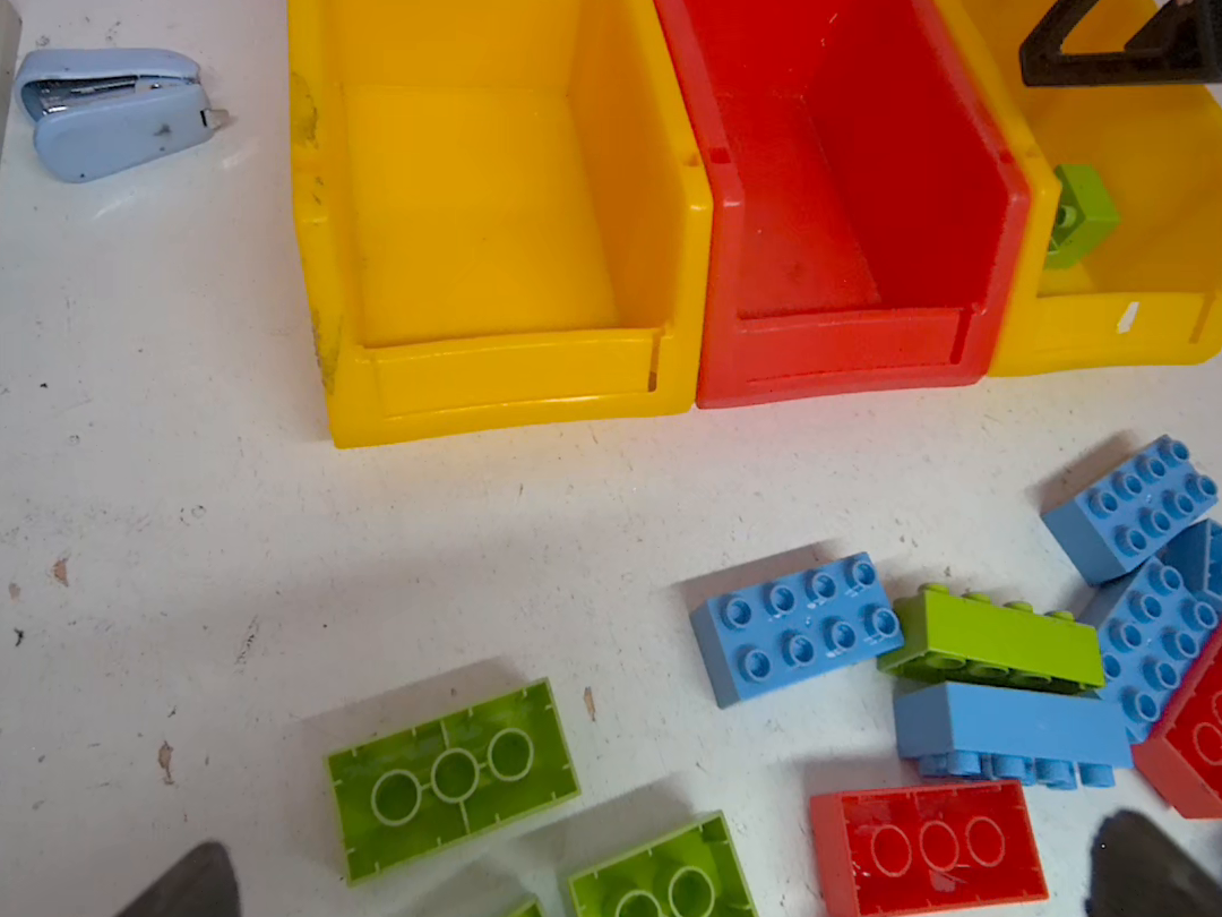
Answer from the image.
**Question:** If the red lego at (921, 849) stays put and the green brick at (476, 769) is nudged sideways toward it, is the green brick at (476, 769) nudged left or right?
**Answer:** right

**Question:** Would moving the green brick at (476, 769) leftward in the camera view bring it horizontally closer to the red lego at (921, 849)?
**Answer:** no

